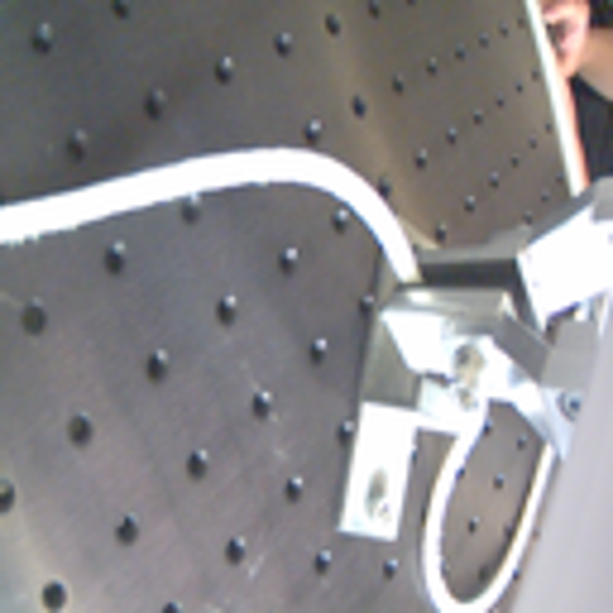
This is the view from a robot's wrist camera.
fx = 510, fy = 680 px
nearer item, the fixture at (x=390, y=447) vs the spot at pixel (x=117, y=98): spot at pixel (x=117, y=98)
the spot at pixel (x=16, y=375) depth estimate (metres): 0.112
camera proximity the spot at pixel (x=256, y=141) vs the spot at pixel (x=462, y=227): spot at pixel (x=256, y=141)
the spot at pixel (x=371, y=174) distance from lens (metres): 0.182
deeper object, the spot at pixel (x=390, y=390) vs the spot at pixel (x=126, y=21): spot at pixel (x=390, y=390)
